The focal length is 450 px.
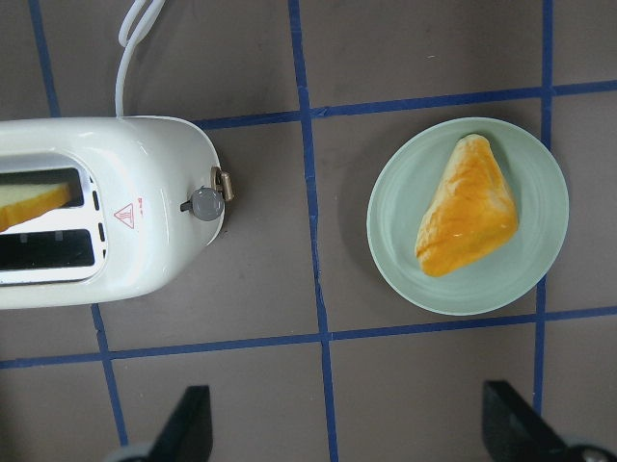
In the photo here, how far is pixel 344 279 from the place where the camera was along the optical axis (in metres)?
0.479

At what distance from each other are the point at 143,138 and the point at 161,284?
0.104 m

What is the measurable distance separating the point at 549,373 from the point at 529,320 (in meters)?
0.074

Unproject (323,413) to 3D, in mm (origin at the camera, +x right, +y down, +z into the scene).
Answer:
(11, 216, 517)

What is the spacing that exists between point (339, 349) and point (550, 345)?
0.776ft

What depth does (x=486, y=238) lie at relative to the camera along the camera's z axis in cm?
42.4

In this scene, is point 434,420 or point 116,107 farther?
point 434,420

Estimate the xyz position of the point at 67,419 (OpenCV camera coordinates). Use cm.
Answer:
(-28.8, 22.4, 51.9)

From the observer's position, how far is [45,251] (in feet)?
1.115

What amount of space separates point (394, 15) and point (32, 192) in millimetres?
340

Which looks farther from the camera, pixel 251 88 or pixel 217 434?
pixel 217 434

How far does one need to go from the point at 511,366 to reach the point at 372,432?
0.581 ft

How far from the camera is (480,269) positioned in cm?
46.8

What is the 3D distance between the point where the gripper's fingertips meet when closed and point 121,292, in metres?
0.213

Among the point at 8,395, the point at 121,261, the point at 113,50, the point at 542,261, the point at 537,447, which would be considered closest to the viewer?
the point at 537,447

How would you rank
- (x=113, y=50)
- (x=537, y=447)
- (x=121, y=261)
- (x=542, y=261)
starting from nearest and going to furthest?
(x=537, y=447)
(x=121, y=261)
(x=113, y=50)
(x=542, y=261)

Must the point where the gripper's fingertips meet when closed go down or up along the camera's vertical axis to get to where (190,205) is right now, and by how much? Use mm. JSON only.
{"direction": "up", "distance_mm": 77}

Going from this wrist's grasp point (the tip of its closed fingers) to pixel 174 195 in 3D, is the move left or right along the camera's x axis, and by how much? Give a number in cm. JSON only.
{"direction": "left", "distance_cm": 10.8}

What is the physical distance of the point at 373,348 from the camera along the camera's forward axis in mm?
498

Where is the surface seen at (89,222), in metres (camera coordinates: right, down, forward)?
(-0.154, -0.004, 0.305)

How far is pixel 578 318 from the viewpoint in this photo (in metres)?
0.490

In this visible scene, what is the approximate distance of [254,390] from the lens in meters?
0.510

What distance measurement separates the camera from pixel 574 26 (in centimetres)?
42.1

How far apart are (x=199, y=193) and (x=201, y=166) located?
6.4 cm

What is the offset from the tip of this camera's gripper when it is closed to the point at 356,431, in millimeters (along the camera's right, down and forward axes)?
(38, 180, 363)

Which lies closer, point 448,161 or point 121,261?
point 121,261

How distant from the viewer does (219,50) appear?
0.425m
